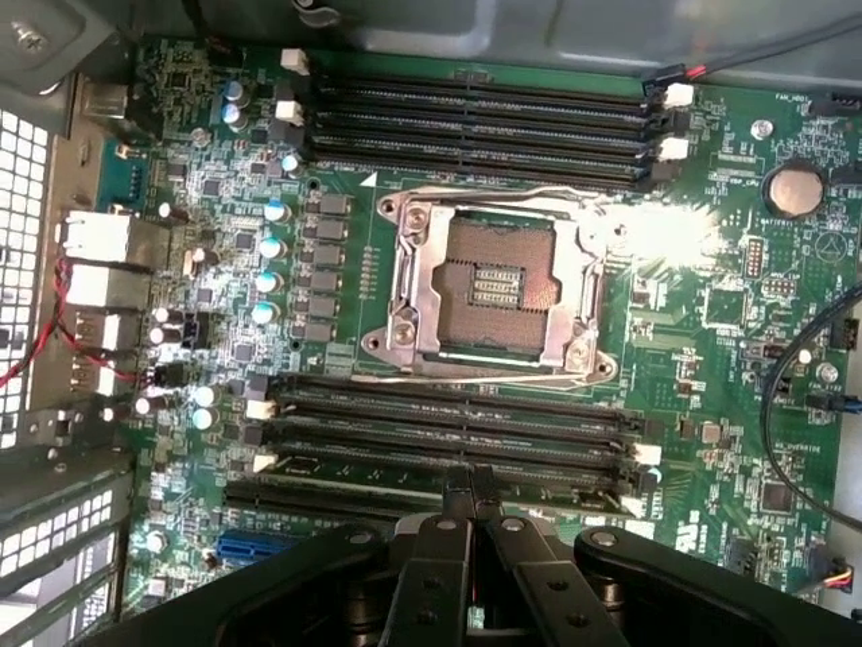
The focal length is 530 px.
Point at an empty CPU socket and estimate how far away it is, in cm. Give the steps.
Position in the image: (490, 275)
Edges: (392, 277), (600, 288)
Apparent size = √((600 - 392)² + (288 - 277)²) = 208 px
True size ≈ 8.3 cm
Depth = focal length · true size / apparent size = 530 · 8.3 / 208 = 21.1 cm
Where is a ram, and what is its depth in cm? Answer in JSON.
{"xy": [338, 469], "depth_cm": 20.5}
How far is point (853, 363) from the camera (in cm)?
20.7
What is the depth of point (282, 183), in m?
0.219
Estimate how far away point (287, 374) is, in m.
0.217
